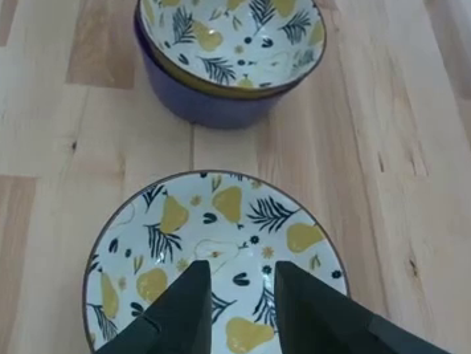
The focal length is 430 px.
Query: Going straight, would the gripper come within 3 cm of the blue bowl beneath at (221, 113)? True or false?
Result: True
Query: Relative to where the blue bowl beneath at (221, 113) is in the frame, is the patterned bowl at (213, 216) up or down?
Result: Down
